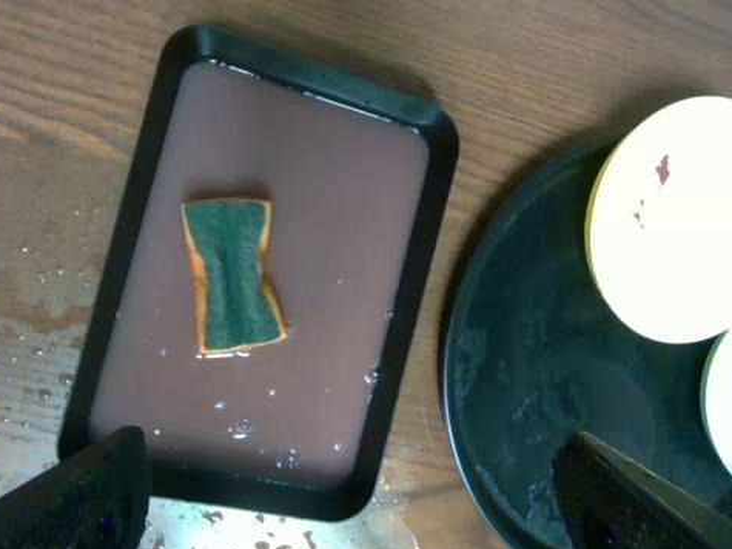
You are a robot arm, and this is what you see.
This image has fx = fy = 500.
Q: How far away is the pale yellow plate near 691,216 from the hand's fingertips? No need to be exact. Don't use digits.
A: forty-one centimetres
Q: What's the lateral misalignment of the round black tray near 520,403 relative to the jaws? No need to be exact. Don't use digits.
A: thirteen centimetres right
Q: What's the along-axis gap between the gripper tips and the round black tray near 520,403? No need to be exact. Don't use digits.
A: twenty-three centimetres
